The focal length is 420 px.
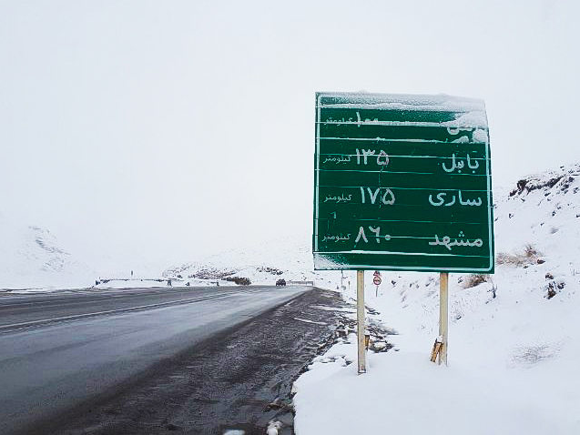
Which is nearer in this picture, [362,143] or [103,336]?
[362,143]

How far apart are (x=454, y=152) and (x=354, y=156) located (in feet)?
3.69

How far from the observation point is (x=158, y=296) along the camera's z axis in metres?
21.7

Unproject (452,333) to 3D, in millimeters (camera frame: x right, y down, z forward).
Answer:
(3319, 2358, 8494)

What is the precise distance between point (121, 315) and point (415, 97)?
31.6 ft

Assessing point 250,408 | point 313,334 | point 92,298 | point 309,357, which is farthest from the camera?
point 92,298

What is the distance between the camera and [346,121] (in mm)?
4714

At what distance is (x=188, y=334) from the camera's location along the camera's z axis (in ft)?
27.7

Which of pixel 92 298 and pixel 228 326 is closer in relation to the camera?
pixel 228 326

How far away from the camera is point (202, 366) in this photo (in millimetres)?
5671

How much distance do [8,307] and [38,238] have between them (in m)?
71.7

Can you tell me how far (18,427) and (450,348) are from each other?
6.23 meters

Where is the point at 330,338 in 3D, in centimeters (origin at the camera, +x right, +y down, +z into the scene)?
(84, 248, 862)

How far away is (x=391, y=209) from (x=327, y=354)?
3.22 m

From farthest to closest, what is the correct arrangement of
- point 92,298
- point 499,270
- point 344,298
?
point 344,298 > point 92,298 > point 499,270

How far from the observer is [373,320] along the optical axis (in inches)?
481

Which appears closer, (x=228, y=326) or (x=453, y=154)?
(x=453, y=154)

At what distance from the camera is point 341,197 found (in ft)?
15.0

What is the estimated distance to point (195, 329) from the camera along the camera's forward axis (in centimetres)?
913

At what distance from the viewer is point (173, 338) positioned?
789cm

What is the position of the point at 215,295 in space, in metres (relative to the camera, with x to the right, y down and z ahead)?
(-4.14, 4.34, 23.79)

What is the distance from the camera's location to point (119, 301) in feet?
54.7

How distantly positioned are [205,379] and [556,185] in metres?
24.5
